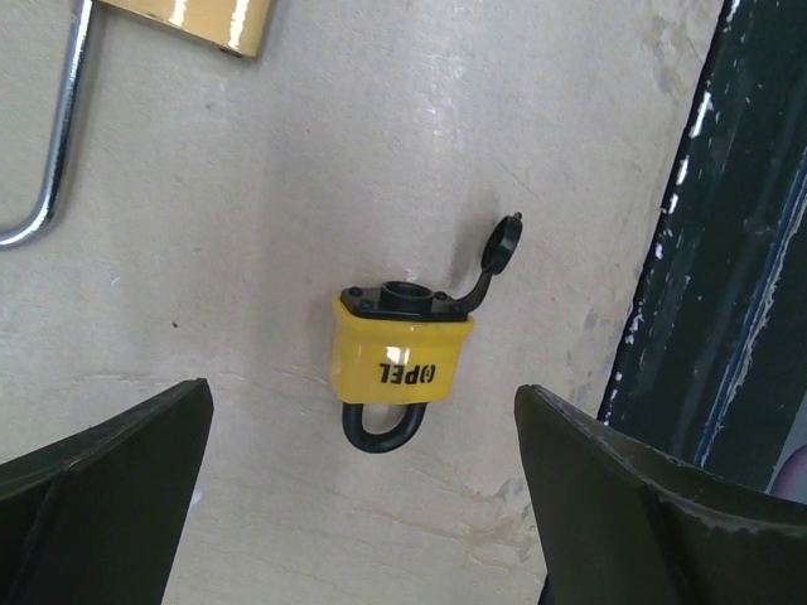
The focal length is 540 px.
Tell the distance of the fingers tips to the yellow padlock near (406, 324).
That's about 0.043 m.
